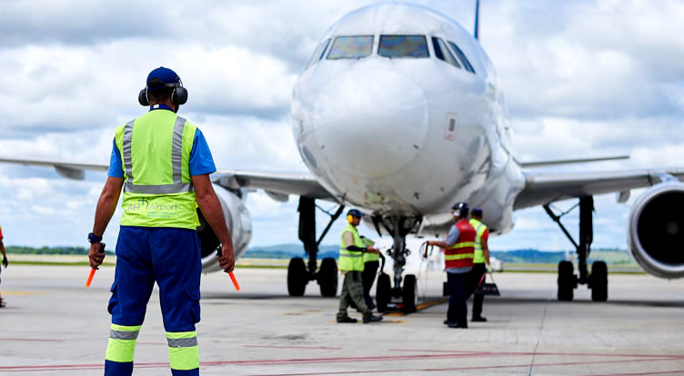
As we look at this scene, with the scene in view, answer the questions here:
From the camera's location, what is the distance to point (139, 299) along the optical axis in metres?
4.70

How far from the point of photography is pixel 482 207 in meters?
15.2

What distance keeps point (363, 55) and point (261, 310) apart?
432 centimetres

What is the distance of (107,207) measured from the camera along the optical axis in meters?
4.88

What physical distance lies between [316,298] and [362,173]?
24.4 ft

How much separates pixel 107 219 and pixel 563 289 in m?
14.9

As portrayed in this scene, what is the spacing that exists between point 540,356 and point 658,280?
3754cm

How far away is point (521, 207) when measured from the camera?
1920 cm

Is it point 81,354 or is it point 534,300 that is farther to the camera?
point 534,300

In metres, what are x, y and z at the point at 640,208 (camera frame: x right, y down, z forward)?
(4.55, 0.31, 14.41)

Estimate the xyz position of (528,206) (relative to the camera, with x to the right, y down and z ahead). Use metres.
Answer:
(3.82, 0.38, 19.33)

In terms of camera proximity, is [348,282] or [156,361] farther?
[348,282]

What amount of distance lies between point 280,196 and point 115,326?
49.2 ft

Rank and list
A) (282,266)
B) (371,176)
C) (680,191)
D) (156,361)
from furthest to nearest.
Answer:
(282,266), (680,191), (371,176), (156,361)

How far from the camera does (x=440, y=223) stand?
15.7 meters

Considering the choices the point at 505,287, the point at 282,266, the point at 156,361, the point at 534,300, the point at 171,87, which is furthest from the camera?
the point at 282,266

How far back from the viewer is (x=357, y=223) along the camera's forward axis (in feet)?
39.9

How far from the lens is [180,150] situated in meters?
4.72

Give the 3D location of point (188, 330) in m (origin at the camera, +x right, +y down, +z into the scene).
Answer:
(-0.77, 0.71, 4.63)

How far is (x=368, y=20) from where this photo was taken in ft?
40.6

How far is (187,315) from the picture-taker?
4640mm

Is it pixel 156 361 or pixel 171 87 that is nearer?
pixel 171 87

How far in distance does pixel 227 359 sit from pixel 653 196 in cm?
923
